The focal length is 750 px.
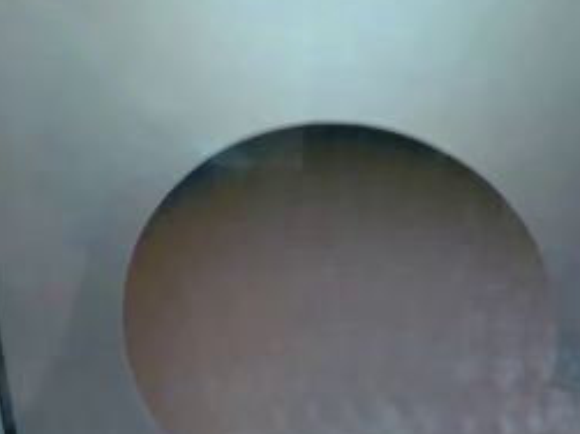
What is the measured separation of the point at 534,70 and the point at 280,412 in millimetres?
44

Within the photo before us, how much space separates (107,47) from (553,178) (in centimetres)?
4.4

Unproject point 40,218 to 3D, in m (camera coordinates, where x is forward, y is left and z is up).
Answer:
(0.078, 0.025, 0.000)

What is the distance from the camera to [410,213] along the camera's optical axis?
0.07 metres

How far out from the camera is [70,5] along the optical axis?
0.07m

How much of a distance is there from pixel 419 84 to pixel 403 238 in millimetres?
15

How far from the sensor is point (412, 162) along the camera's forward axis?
72mm

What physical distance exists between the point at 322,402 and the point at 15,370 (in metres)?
0.03

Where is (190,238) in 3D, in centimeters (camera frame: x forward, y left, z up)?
(7.7, 1.0, -0.2)

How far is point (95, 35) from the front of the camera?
7.2cm

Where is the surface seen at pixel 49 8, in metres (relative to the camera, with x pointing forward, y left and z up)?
(0.072, 0.022, 0.019)

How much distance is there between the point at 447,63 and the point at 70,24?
35mm

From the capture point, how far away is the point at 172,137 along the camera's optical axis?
0.243 ft

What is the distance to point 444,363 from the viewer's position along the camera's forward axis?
78mm

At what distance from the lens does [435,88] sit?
0.229 feet

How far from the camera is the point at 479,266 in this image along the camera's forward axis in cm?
7.4

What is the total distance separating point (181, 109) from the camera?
0.240 ft
